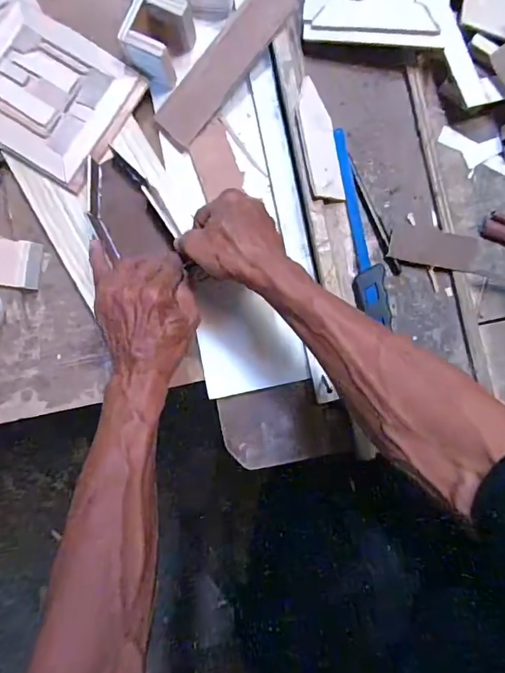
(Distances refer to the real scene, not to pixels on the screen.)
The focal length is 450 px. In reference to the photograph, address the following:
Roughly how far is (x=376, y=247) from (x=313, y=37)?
23.6 cm

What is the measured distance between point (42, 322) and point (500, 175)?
541 millimetres

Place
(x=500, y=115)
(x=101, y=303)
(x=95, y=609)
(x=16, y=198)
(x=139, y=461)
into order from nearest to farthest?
(x=95, y=609), (x=139, y=461), (x=101, y=303), (x=500, y=115), (x=16, y=198)

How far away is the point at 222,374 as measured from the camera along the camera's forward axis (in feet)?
1.646

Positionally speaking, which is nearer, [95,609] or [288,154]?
[95,609]

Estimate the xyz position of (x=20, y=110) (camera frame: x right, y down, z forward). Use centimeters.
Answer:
(-24.5, -24.1, 47.5)

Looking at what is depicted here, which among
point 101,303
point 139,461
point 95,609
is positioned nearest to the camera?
point 95,609

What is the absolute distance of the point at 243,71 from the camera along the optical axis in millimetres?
474

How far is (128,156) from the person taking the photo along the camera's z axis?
0.486 m

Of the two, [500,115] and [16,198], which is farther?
[16,198]

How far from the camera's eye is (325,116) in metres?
0.459

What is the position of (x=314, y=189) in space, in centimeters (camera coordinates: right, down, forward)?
(6.3, -15.0, 44.2)

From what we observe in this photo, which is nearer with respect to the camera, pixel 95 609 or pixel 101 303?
pixel 95 609

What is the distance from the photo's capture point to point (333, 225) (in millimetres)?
478

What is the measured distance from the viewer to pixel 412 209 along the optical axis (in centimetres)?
47.1

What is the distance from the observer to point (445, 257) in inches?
18.39

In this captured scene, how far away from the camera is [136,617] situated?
1.035 ft

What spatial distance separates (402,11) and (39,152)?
411 mm

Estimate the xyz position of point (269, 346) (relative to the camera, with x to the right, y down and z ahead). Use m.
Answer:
(0.020, 0.010, 0.495)

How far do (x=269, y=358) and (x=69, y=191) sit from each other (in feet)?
0.924

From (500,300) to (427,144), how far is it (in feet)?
0.624

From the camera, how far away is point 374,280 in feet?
1.531

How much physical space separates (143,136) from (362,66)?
25.4cm
